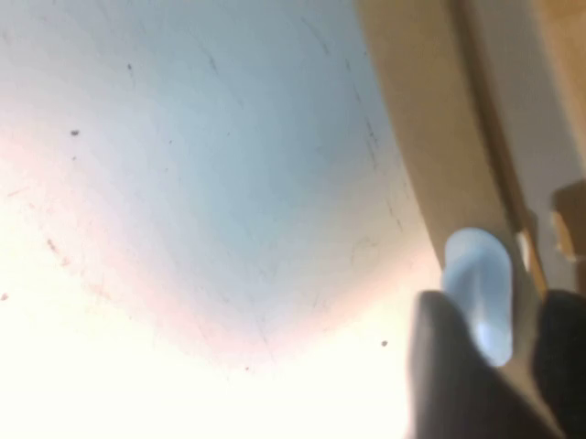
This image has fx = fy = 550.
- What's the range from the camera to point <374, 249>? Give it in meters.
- 0.321 meters
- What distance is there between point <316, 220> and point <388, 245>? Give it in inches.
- 2.3 inches
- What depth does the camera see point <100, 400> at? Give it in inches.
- 8.7 inches
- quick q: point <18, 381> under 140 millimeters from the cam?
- no
